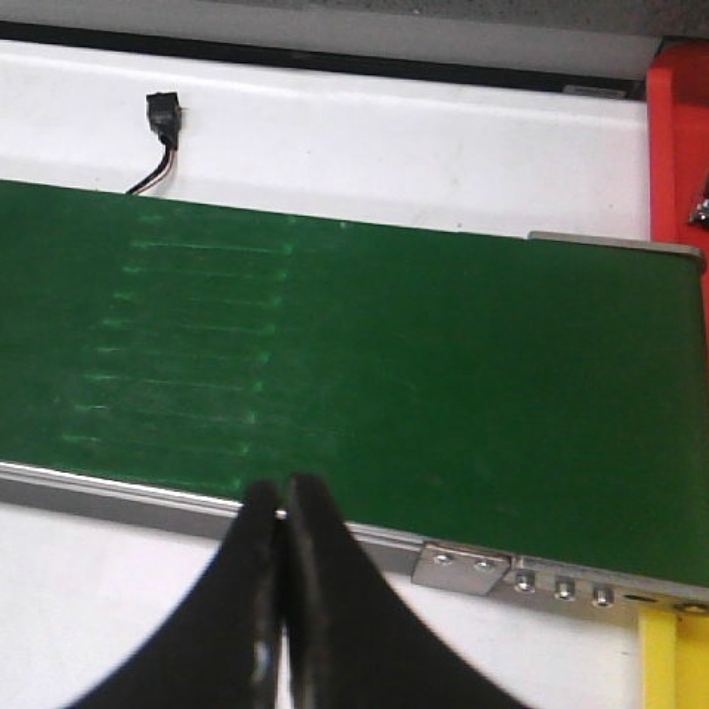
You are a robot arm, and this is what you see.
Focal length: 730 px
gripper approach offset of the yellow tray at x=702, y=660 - 5.9 inches
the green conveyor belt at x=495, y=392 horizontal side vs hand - right
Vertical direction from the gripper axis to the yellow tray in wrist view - down
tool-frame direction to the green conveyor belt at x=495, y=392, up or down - down
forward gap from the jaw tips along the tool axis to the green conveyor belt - 7.2 inches
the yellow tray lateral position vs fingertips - right by 7.0 inches
